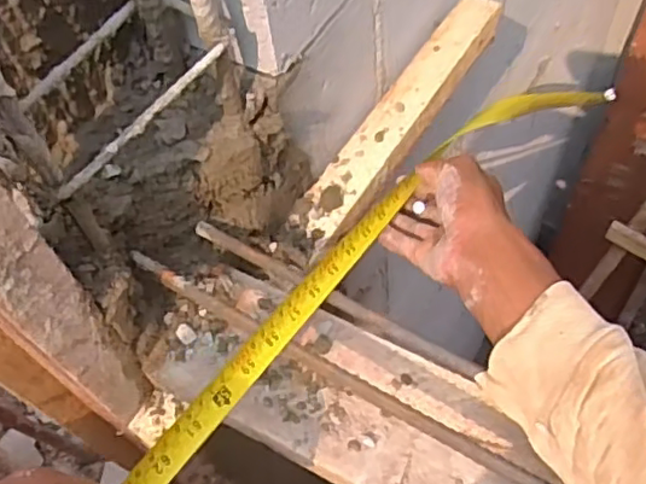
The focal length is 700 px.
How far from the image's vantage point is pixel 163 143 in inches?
18.64

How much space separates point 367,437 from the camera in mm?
431

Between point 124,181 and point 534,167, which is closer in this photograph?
point 124,181

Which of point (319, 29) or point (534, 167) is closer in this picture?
point (319, 29)

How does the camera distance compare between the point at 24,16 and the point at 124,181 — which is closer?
the point at 24,16

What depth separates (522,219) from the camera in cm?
218.7

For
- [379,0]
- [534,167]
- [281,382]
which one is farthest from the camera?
[534,167]

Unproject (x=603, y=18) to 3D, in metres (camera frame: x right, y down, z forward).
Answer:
(0.708, -0.564, 1.777)

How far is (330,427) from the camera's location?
17.25 inches

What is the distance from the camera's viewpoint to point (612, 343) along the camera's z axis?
1.187ft

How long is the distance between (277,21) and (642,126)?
1543 millimetres

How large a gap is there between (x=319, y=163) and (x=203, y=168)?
0.135 m

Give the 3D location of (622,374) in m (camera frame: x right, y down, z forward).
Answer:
(0.151, 0.067, 0.347)

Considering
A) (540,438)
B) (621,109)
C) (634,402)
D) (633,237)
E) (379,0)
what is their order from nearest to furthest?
(634,402) < (540,438) < (379,0) < (633,237) < (621,109)

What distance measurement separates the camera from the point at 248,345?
40.9cm

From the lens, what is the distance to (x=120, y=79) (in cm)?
48.8

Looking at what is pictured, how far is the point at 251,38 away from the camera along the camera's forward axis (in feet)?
1.487

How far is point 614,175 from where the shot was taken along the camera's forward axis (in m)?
1.850

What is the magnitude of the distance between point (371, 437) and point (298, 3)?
0.912 ft

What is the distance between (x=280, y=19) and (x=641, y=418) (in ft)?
1.016

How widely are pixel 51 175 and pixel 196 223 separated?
14.7 cm

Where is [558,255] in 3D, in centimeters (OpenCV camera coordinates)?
(70.5, 4.0, 208.0)

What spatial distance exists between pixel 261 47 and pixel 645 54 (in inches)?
58.43
